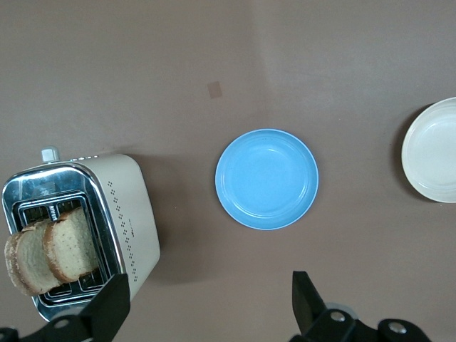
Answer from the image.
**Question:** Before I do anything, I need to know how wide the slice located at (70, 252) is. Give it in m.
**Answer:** 0.066 m

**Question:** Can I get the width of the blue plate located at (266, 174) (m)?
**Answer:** 0.199 m

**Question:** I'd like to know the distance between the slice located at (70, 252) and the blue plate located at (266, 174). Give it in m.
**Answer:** 0.356 m

